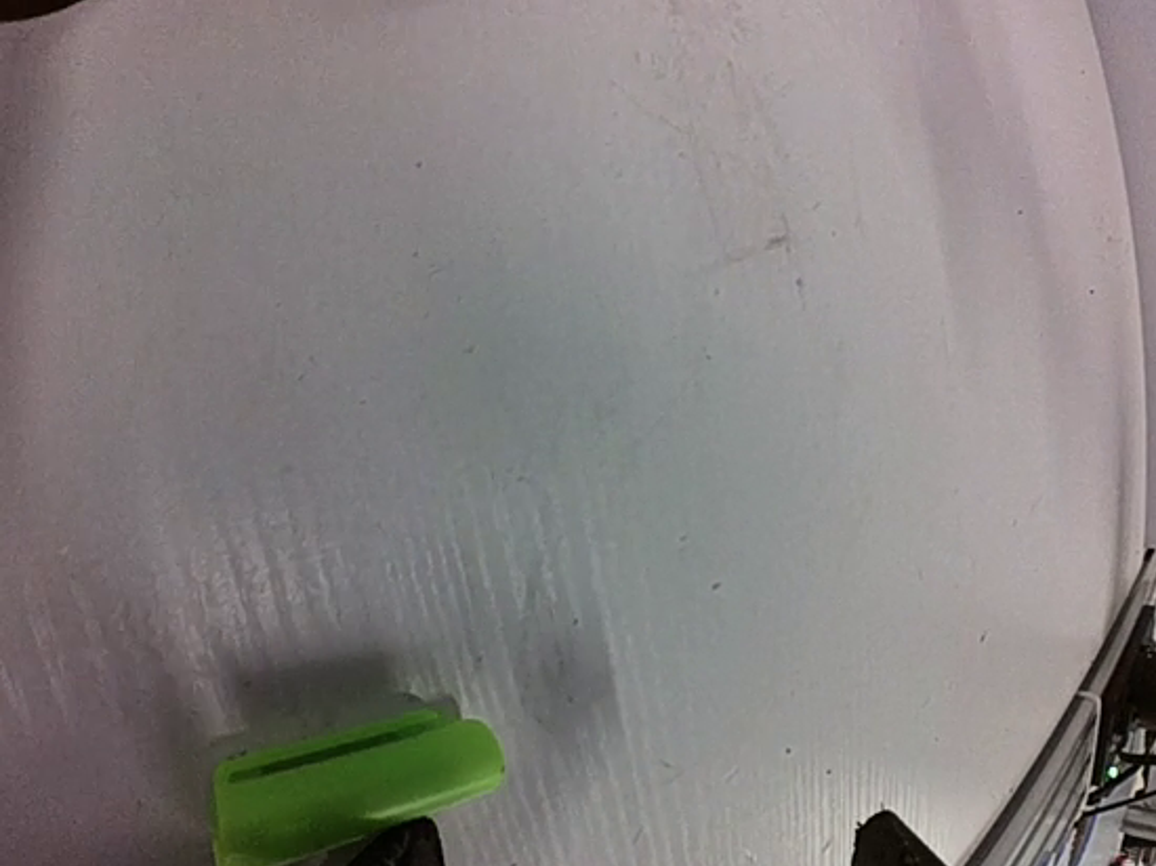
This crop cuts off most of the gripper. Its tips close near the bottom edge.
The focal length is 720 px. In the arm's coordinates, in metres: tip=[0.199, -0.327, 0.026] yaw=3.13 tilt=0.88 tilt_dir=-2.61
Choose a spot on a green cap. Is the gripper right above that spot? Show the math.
Green cap: pixel (354, 789)
Spot straight below the gripper: (547, 790)
Offset right in the image ~ -0.036 m
Offset up in the image ~ 0.014 m
Image right, in the arm's axes = (cos(yaw), sin(yaw)) = (cos(3.13), sin(3.13)) = (-1.000, 0.012)
Image up, in the arm's axes = (-sin(yaw), cos(yaw)) = (-0.012, -1.000)
Move = offset right * image right + offset up * image up = -0.036 * (-1.000, 0.012) + 0.014 * (-0.012, -1.000) = (0.036, -0.014) m
New position = tip + move = (0.199, -0.327) + (0.036, -0.014) = (0.235, -0.341) m
Length of the move = sqrt(0.036**2 + (-0.014)**2) = 0.039 m
Lined up (within 0.02 m)? 0.039 >= 0.02, so no
